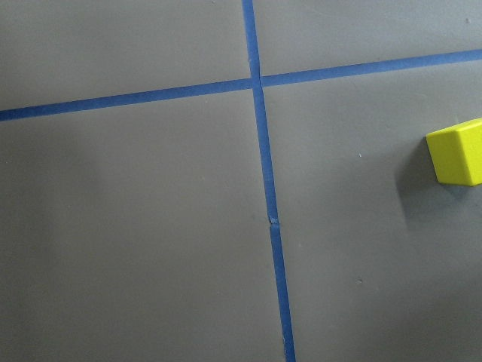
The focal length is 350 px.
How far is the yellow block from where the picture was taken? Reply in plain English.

Maybe 0.29 meters.

